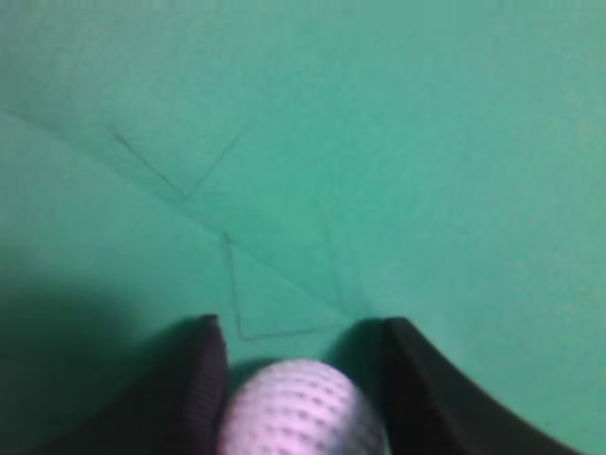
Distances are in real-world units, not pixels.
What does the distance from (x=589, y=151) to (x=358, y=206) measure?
6.9 centimetres

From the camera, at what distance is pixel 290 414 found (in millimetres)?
108

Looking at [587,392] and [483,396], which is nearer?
[483,396]

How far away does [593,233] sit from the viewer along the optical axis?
0.135 metres

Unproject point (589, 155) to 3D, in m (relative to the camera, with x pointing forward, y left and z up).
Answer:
(0.137, -0.083, 0.016)

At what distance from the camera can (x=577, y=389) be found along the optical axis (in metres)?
0.133

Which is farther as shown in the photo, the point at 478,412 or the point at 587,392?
the point at 587,392

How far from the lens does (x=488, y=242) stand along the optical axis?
0.139m

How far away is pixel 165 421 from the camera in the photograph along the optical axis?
2.92 inches

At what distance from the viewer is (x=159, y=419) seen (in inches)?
2.85

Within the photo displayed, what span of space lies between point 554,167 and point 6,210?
0.176 m

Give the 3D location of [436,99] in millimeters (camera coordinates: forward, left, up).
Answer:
(145, -41, 35)

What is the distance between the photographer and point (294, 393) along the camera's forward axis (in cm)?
11.2

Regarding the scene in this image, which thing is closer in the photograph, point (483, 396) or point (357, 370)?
point (483, 396)

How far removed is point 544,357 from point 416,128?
77mm

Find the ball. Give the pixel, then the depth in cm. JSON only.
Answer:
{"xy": [300, 409], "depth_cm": 10.9}

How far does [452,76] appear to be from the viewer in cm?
14.5

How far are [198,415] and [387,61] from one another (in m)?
0.114
